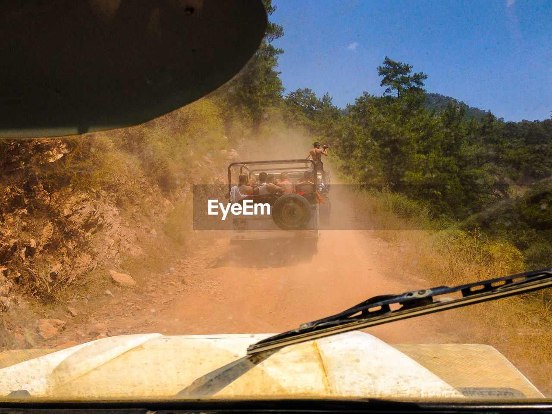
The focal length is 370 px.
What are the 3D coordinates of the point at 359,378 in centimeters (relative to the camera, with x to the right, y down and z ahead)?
(35, 73, 157)

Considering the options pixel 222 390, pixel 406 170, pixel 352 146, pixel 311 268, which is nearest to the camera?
pixel 222 390

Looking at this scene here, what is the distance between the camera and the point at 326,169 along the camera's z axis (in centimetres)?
2156

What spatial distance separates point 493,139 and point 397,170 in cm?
1638

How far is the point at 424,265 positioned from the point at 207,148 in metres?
9.50

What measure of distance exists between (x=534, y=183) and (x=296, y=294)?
1848 centimetres

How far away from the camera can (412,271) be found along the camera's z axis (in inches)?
273

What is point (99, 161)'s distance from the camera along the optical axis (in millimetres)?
7145

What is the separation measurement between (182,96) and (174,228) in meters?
7.23

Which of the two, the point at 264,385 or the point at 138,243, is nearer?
the point at 264,385

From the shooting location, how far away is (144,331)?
4.83 meters

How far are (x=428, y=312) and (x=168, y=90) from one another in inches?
66.9

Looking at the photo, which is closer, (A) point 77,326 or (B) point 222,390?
(B) point 222,390

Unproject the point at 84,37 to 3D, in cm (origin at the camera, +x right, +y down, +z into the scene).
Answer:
(-88, -78, 171)

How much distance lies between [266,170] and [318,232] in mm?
3870

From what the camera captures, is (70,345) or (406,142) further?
(406,142)

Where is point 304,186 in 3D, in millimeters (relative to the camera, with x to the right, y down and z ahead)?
(653, -457, 8445)

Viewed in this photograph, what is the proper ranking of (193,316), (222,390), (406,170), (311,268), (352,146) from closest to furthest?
(222,390) < (193,316) < (311,268) < (406,170) < (352,146)

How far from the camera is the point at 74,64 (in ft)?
5.97

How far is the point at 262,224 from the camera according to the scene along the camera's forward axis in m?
7.93

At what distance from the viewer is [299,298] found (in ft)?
19.4

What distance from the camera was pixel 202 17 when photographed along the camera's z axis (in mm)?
1700

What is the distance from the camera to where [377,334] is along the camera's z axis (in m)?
4.36
